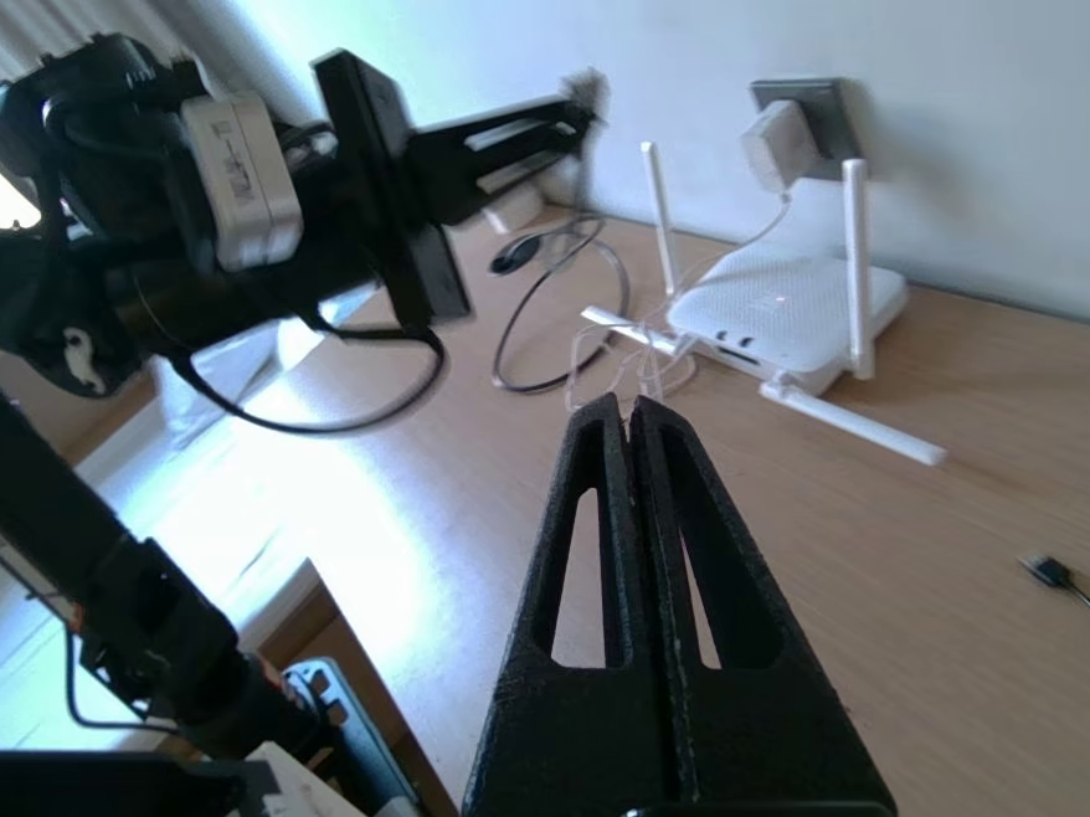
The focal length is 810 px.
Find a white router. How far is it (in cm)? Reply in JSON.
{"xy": [785, 312], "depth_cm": 68.3}
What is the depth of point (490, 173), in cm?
40.2
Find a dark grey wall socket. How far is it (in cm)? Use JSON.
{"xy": [812, 91], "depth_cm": 60.3}
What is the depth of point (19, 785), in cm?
32.3
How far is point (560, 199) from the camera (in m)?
1.154
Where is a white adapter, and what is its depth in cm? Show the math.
Pixel: (780, 144)
Endpoints: (765, 109), (794, 182)
Size in the image = sqrt((794 - 765)^2 + (182 - 109)^2) = 79 px
True size ≈ 6.0 cm
Distance = focal length * true size / size in the image = 810 * 6.0 / 79 = 61.5 cm
